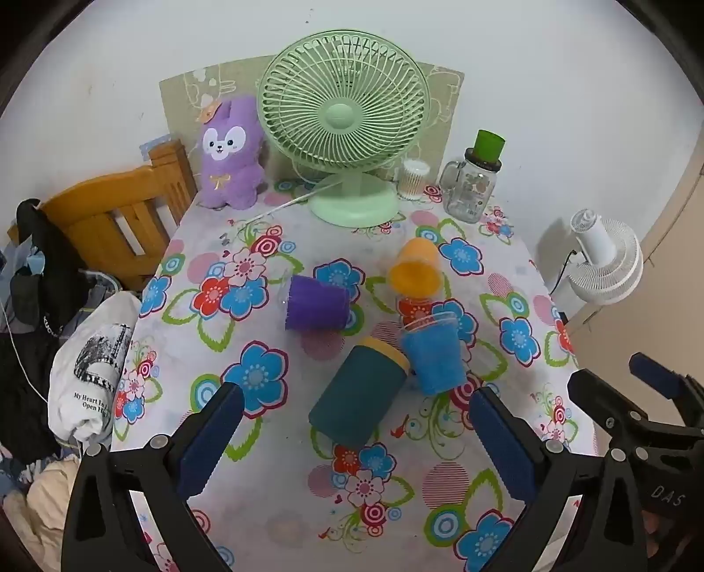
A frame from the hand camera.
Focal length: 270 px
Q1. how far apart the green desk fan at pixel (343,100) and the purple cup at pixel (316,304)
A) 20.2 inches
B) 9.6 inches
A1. B

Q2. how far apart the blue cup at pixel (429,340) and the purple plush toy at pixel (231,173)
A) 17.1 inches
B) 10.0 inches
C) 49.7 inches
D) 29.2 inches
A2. A

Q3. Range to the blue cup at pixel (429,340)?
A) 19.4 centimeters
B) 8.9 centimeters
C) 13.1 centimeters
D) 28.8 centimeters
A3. D

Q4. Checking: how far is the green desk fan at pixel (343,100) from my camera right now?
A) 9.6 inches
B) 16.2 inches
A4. A

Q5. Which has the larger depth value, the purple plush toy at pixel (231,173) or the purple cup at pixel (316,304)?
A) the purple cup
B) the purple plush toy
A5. B

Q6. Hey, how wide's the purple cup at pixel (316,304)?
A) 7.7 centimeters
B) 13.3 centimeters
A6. A

